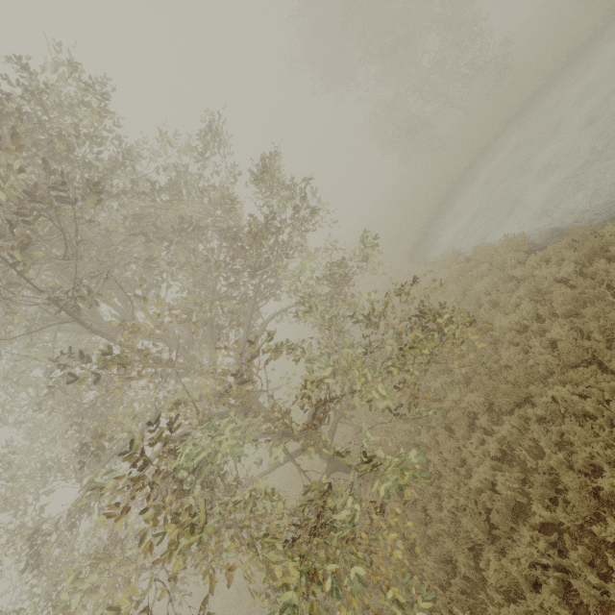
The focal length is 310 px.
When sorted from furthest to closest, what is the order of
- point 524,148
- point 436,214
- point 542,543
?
point 436,214 > point 524,148 > point 542,543

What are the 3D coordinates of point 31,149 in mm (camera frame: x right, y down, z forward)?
(-3955, -2263, 4402)

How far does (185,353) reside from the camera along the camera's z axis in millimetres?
8180

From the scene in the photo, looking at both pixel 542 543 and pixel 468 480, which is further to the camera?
pixel 468 480

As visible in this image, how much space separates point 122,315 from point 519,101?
26372 millimetres

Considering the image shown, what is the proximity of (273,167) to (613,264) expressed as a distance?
860 centimetres

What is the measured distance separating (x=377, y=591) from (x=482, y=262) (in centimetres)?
1153

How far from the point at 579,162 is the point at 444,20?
48.4 feet

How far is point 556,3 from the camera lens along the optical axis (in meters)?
27.0

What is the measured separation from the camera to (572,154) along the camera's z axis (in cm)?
1262

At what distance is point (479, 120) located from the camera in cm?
2433

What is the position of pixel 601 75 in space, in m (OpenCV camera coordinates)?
(13.87, -10.97, 14.53)

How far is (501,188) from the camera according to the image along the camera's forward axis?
15.7 metres

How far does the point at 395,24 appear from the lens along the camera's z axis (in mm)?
19922

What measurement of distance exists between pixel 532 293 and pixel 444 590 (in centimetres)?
781

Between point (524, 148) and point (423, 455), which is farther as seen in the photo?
point (524, 148)

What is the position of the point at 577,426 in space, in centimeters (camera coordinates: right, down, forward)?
(507, 223, 579)

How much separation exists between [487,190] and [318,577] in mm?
19019

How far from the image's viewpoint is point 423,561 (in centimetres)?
641

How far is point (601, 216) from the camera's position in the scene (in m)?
9.18

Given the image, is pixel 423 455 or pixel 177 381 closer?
pixel 177 381

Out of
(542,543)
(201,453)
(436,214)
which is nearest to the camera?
(201,453)

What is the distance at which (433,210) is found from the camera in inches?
836
